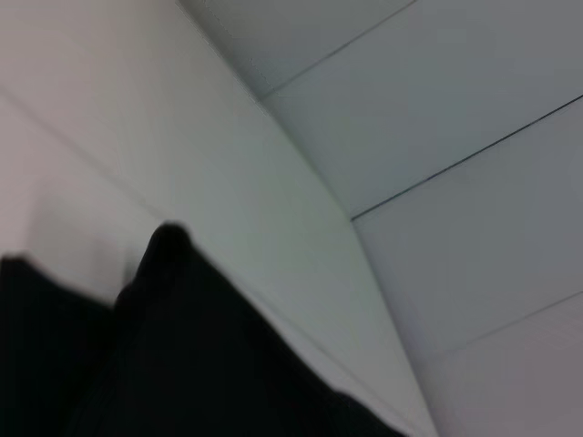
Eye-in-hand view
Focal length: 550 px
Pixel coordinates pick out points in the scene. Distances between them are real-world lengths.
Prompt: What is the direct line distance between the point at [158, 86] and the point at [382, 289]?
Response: From the point at [158, 86] to the point at [382, 289] it is 27.7 inches.

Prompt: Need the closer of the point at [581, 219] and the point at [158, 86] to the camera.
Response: Measured from the camera, the closer of the point at [581, 219] and the point at [158, 86] is the point at [158, 86].

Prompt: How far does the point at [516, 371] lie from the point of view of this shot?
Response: The depth of the point at [516, 371] is 37.3 inches.

